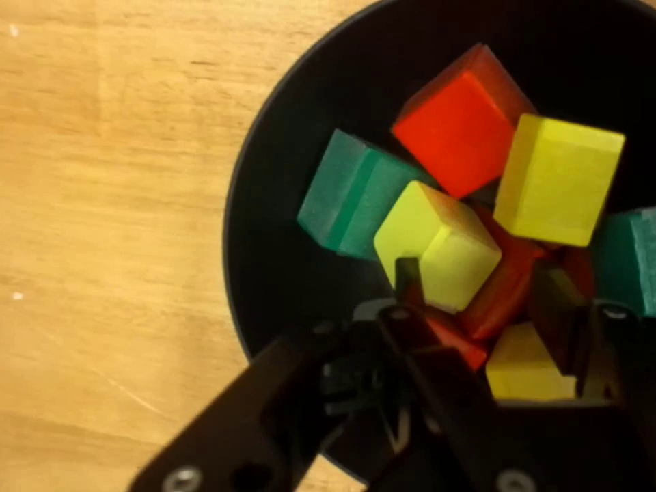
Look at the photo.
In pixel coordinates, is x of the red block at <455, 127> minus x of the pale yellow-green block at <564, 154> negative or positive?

Negative

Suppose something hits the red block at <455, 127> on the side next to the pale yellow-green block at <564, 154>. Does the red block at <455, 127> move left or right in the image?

Left

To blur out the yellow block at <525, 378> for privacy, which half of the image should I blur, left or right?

Right

